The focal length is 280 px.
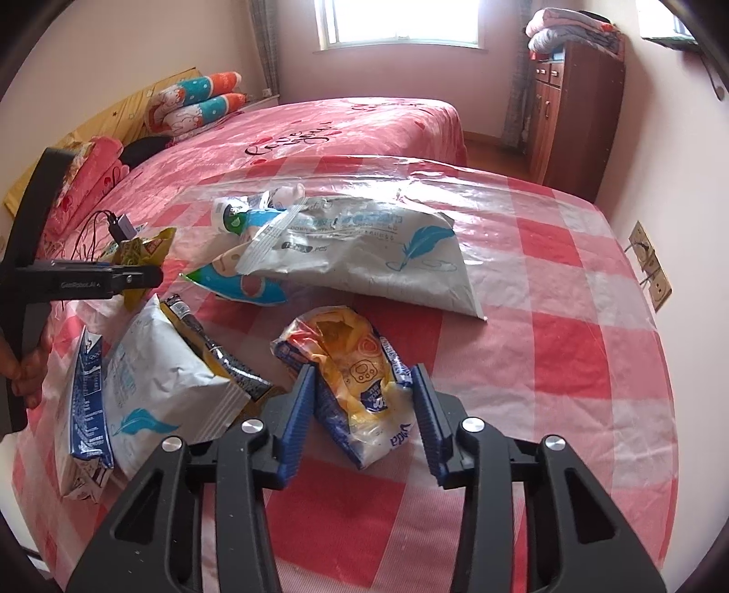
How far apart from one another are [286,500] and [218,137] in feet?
4.83

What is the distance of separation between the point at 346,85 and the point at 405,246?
271.0cm

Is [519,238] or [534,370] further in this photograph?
[519,238]

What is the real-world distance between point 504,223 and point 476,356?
0.14m

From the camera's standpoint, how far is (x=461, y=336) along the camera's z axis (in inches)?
5.92

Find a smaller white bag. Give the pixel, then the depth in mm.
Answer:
(155,383), 106 mm

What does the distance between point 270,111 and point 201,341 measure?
1771 millimetres

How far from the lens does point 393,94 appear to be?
6.412ft

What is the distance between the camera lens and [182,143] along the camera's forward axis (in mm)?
1259

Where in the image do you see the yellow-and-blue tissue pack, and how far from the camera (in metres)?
(353, 365), 0.126 metres

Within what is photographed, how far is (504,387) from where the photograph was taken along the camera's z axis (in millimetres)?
128

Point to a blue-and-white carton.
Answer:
[87,411]

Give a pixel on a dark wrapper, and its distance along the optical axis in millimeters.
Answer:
(214, 347), 134 millimeters

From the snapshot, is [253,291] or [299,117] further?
[299,117]

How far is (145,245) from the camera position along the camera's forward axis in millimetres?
180

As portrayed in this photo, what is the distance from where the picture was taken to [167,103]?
3.668 feet

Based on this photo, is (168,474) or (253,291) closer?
(168,474)

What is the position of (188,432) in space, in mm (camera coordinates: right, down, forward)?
(-80, 58, 96)

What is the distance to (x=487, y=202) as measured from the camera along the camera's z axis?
0.782ft

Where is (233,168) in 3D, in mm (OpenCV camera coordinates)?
(-371, -372, 651)

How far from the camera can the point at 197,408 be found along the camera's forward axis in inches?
3.96
